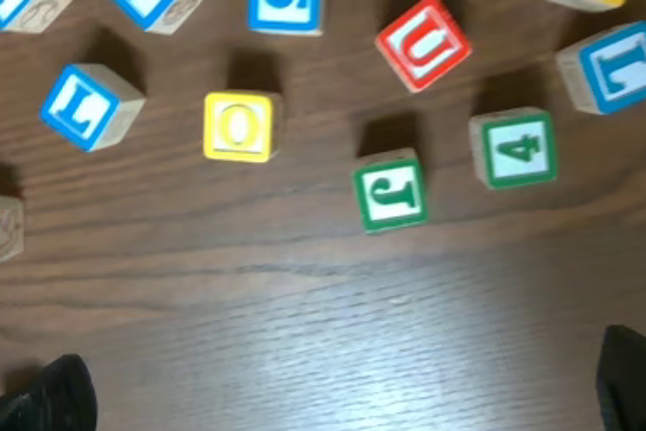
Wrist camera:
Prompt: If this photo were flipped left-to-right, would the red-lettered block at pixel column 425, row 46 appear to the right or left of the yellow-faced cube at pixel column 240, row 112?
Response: Left

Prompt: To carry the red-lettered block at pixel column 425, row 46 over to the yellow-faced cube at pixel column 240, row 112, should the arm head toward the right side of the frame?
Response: No

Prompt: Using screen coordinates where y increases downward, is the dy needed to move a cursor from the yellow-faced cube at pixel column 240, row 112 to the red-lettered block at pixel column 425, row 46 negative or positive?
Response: Negative

